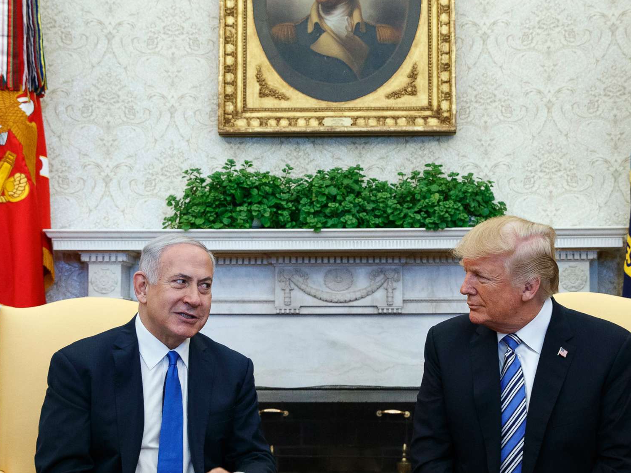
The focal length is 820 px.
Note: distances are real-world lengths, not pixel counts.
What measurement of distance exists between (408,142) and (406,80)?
1.08 feet

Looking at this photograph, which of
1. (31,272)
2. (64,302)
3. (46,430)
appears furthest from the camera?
(31,272)

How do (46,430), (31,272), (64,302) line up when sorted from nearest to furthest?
1. (46,430)
2. (64,302)
3. (31,272)

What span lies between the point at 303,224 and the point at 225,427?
176 cm

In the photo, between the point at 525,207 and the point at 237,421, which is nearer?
the point at 237,421

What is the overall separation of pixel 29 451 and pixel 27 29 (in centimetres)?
235

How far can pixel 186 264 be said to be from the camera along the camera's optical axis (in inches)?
96.4

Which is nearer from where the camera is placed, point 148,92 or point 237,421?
point 237,421

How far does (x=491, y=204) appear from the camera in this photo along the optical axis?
13.7 feet

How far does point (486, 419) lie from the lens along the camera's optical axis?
90.6 inches

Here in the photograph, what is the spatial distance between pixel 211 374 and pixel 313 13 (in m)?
2.68

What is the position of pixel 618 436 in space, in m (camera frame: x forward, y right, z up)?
(2.26, 0.85, -0.56)

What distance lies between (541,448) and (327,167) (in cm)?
253

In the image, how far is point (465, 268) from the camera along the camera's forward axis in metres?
2.46

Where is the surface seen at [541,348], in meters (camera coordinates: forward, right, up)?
(2.37, 0.66, -0.33)

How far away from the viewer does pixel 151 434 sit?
2382mm

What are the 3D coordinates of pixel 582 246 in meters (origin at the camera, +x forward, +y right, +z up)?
(4.06, 1.33, -0.05)

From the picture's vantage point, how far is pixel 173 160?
15.0ft

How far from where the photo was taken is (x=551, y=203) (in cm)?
442

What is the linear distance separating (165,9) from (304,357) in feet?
6.81

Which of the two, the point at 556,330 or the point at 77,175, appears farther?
the point at 77,175

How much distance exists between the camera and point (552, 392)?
2.27 m

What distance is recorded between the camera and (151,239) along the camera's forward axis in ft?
13.5
